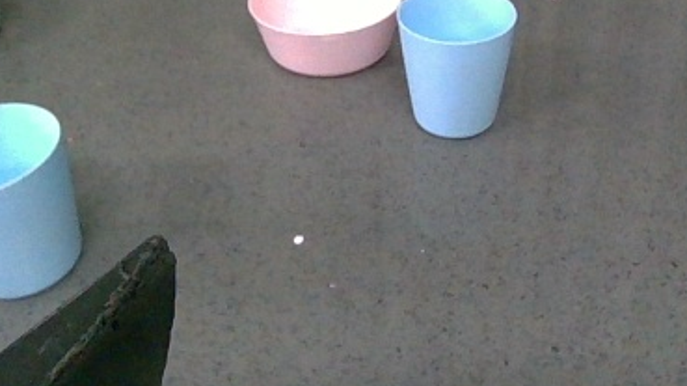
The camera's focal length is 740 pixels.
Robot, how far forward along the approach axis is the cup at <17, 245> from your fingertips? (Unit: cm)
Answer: 20.2 cm.
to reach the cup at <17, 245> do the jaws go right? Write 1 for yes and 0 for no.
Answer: 0
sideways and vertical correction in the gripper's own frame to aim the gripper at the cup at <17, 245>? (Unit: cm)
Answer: Left: 20.8 cm, down: 18.2 cm.
